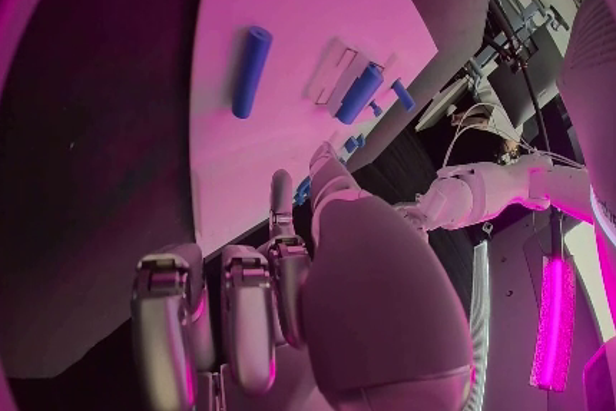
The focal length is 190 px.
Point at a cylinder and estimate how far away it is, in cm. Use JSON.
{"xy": [249, 72], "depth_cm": 9.2}
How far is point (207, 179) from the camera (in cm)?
16.4
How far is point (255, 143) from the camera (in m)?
0.18
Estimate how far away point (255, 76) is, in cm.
9.6
